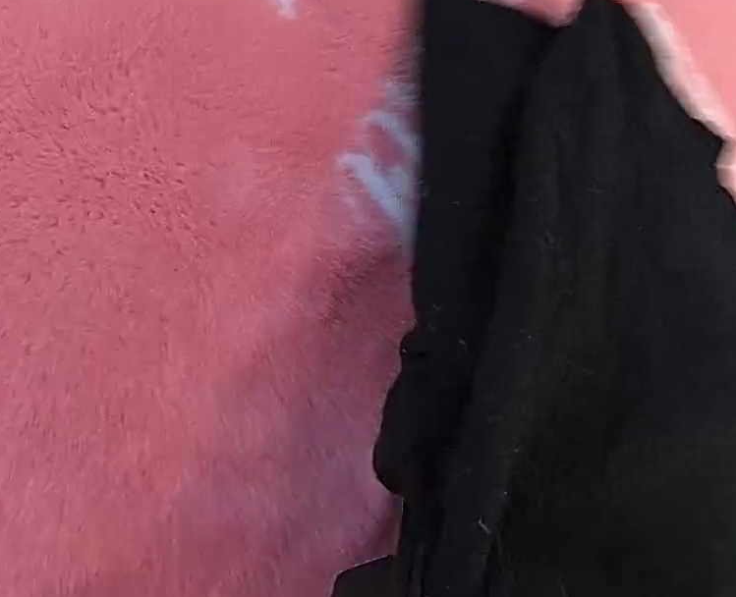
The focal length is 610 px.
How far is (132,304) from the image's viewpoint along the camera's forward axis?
0.421ft

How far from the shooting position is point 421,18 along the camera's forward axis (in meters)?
0.189

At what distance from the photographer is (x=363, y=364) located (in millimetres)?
153

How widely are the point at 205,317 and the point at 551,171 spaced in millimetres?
92

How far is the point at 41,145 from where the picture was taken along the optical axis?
0.126m

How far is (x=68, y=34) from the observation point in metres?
0.134

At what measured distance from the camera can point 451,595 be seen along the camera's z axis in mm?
87

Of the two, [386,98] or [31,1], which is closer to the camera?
[31,1]

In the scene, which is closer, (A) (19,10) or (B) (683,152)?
(A) (19,10)

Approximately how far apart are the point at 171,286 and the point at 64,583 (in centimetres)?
6.9

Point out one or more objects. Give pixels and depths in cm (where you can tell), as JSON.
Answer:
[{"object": "black garment", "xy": [606, 315]}, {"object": "pink fleece blanket", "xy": [35, 255], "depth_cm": 12.1}]

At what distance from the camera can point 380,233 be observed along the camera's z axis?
164 millimetres

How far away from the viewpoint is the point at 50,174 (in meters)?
0.126

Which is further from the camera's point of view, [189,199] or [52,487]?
[189,199]

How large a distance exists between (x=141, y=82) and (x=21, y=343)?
69 millimetres

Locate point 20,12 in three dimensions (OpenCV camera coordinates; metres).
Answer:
(-0.094, -0.077, 0.129)

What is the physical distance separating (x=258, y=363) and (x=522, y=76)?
4.77 inches

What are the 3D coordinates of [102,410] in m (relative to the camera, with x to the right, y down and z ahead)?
(-0.057, 0.022, 0.121)
